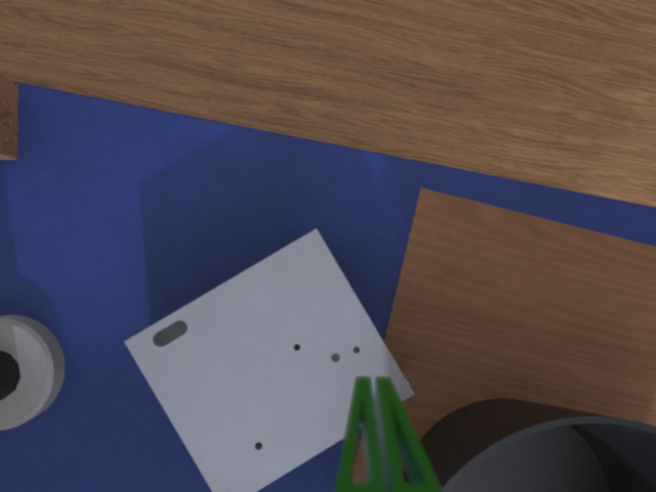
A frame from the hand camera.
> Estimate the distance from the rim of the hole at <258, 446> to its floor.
0.8 centimeters
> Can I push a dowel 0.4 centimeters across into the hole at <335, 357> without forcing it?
yes
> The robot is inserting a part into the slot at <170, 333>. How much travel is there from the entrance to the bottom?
1.1 centimeters
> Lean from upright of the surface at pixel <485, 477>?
90°
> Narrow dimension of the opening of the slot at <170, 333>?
1.1 centimeters
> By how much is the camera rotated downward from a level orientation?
87°
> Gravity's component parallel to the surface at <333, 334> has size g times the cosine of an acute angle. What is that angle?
90°
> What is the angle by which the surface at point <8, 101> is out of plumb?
0°
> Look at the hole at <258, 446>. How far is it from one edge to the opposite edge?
0.5 centimeters
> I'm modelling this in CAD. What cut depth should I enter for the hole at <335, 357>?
0.3 centimeters
